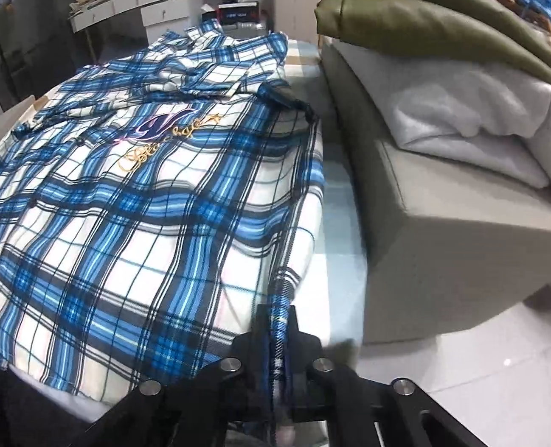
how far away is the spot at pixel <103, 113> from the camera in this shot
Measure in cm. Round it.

30 centimeters from the camera.

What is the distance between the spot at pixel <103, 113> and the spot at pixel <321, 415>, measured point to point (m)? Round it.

Approximately 0.42 meters.

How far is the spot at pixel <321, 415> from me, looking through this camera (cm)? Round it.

The depth is 6 centimeters.

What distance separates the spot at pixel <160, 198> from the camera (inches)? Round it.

That's 8 inches.

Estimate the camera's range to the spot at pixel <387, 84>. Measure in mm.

The depth is 148 millimeters.

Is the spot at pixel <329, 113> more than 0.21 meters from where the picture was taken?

yep

